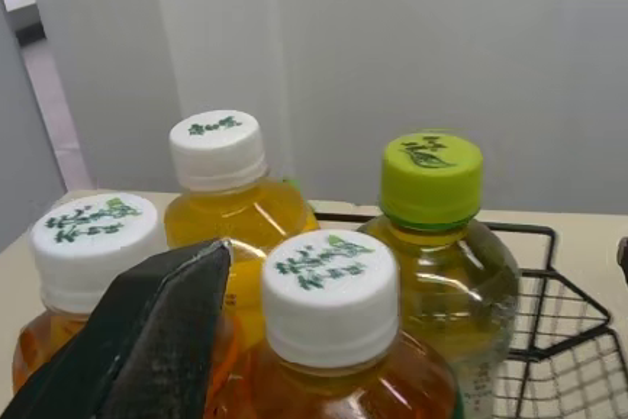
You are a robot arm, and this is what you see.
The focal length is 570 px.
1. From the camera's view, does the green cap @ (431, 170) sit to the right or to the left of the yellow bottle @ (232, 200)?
right
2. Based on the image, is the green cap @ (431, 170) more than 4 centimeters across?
No.
